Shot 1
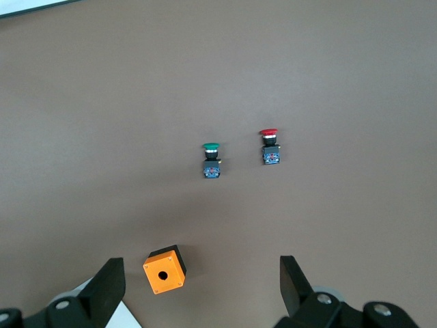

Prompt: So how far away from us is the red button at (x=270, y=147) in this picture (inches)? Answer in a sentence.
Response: Looking through the camera, the red button at (x=270, y=147) is about 23.4 inches away.

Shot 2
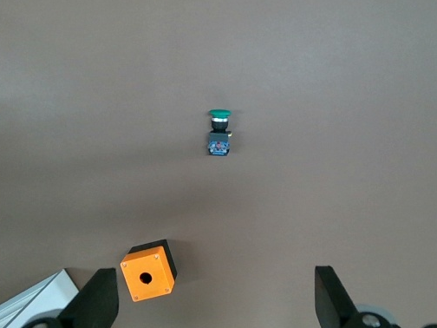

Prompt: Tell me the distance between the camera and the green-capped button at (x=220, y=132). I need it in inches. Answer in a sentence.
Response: The distance between the lens and the green-capped button at (x=220, y=132) is 23.2 inches.

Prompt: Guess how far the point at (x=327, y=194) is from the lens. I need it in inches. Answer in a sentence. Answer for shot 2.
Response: By my estimate, the point at (x=327, y=194) is 24.3 inches from the camera.

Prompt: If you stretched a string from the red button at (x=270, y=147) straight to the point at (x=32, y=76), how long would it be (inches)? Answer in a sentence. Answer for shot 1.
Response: Taking depth into account, the red button at (x=270, y=147) and the point at (x=32, y=76) are 22.7 inches apart.

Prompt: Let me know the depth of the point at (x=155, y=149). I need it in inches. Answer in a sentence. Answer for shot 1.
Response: The image puts the point at (x=155, y=149) at a depth of 24.8 inches.

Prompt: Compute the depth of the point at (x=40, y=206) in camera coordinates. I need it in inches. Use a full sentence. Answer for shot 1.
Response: The distance from the camera to the point at (x=40, y=206) comes out to 25.9 inches.

